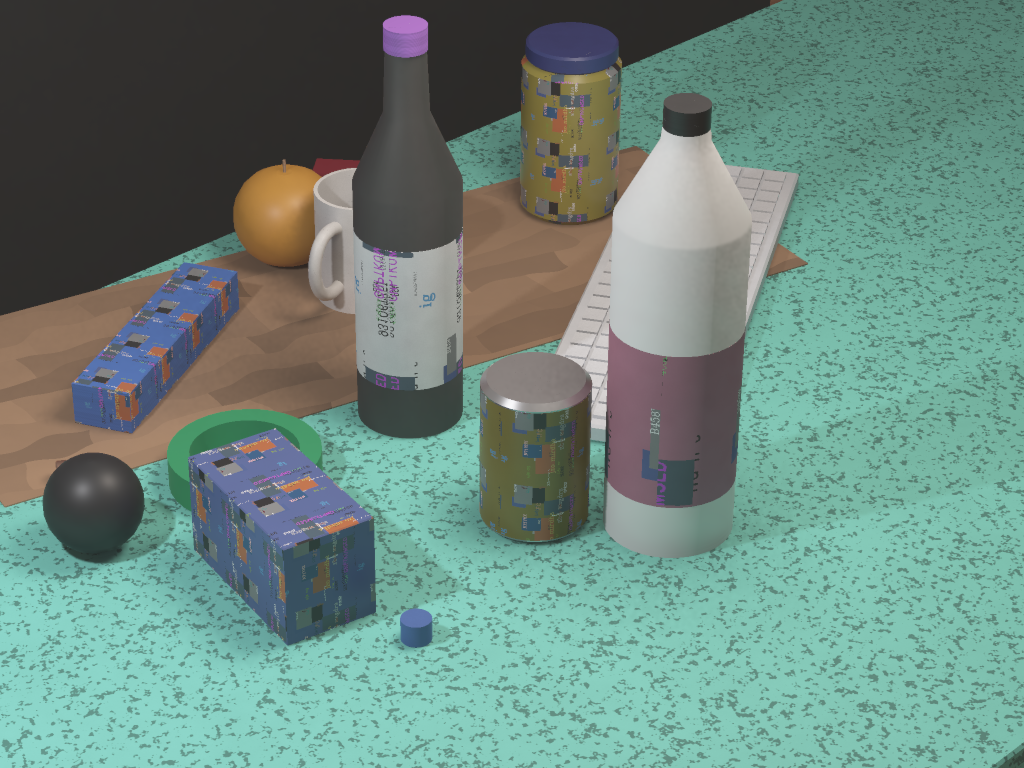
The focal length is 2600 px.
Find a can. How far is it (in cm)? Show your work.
Pixel: (535, 447)
Edge pixels: (536, 352), (536, 543)
Apparent size = 543 − 352 = 191 px
Physical size ≈ 12.7 cm
Distance = focal length × physical size / apparent size = 2600 × 12.7 / 191 = 172.9 cm
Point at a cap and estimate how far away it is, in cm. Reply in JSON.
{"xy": [416, 628], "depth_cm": 163.4}
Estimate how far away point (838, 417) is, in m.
1.882
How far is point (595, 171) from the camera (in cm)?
210.4
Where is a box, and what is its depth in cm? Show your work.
Pixel: (155, 348)
Edge pixels: (129, 322), (183, 372)
Apparent size = √((183 − 129)² + (372 − 322)²) = 74 px
Physical size ≈ 5.5 cm
Distance = focal length × physical size / apparent size = 2600 × 5.5 / 74 = 193.2 cm
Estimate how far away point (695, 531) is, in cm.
172.1
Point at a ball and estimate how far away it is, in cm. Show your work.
Pixel: (93, 502)
Edge pixels: (58, 539), (129, 467)
Apparent size = √((129 − 58)² + (539 − 467)²) = 101 px
Physical size ≈ 6.5 cm
Distance = focal length × physical size / apparent size = 2600 × 6.5 / 101 = 167.3 cm
